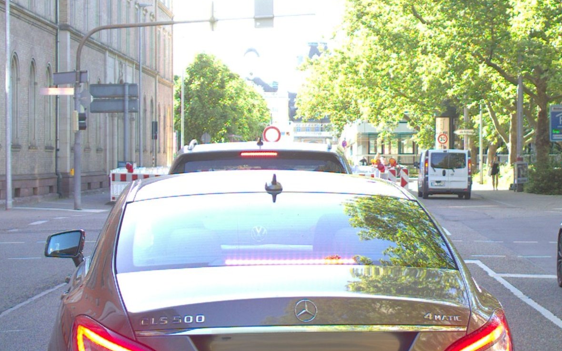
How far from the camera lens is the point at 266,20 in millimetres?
47850

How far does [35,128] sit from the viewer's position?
50258 mm

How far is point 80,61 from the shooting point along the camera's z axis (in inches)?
2242

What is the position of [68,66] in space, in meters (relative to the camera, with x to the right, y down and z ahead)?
(-7.27, -3.70, 56.14)

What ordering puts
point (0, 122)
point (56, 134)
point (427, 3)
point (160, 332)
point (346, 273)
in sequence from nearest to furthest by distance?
point (160, 332), point (346, 273), point (0, 122), point (56, 134), point (427, 3)

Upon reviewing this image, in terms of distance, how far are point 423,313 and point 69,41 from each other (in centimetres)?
5150

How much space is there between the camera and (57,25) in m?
53.9

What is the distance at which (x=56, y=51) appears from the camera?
2129 inches

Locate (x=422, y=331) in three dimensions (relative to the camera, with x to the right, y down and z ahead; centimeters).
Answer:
(50, 55, 577)

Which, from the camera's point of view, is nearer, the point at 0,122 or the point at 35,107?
the point at 0,122

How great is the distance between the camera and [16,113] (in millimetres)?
47319

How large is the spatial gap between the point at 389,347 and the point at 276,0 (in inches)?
1678

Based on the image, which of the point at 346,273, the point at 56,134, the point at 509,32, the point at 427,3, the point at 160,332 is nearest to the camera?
the point at 160,332

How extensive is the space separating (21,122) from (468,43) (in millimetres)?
28661

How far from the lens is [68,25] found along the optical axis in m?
55.9

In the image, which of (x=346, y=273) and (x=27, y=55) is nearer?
(x=346, y=273)

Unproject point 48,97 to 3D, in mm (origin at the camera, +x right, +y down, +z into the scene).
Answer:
(-7526, -2508, 53127)

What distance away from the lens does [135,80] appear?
7254cm

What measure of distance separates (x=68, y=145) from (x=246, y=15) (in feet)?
36.4

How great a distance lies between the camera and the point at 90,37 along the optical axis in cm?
5905

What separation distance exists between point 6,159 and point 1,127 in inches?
57.7

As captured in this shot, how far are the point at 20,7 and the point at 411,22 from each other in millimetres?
32010

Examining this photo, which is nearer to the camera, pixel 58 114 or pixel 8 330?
pixel 8 330
